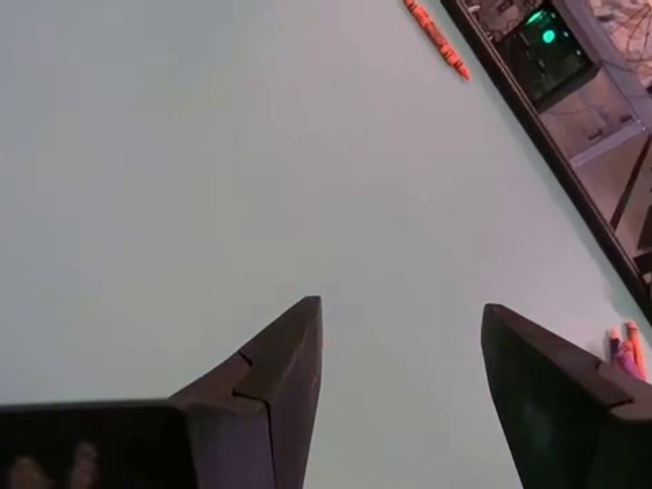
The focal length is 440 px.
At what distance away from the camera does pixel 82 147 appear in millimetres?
201

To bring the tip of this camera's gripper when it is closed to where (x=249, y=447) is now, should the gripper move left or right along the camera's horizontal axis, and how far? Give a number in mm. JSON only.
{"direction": "left", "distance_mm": 29}

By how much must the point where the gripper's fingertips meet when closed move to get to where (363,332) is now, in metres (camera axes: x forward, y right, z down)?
(0.140, 0.000, 0.031)

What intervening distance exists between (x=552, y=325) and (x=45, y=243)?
1.190 feet

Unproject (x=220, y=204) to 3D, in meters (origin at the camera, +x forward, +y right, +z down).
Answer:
(0.229, -0.052, -0.020)

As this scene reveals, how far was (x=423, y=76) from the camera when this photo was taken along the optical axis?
0.406 metres

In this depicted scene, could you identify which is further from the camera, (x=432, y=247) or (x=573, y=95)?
(x=573, y=95)

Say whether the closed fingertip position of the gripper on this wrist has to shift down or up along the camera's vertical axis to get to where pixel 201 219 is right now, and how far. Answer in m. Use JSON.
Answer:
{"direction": "up", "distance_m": 0.030}

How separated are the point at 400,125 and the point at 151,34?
0.186 m

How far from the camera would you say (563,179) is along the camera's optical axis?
18.93 inches

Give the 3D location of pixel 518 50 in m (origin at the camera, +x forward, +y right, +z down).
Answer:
(2.397, 1.092, -1.100)

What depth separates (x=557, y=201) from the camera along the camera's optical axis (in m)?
0.471

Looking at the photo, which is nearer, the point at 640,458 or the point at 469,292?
the point at 640,458

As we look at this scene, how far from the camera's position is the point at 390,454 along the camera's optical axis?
22.7 centimetres

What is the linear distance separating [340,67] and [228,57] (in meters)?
0.096

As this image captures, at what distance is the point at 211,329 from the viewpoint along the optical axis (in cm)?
20.1

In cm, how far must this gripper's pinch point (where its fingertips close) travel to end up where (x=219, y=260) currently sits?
13.1

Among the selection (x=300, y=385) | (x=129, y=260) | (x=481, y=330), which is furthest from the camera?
(x=129, y=260)

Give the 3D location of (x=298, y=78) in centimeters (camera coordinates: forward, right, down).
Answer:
(30.2, -1.8, -11.3)

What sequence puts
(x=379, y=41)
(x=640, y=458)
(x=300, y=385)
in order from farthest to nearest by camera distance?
(x=379, y=41) → (x=300, y=385) → (x=640, y=458)

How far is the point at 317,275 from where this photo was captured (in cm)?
24.6

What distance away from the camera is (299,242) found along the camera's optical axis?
0.814 ft

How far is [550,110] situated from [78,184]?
9.556ft

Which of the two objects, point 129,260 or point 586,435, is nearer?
point 586,435

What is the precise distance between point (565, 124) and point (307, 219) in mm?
2851

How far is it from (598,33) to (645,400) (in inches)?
109.43

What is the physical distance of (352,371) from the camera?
0.234 m
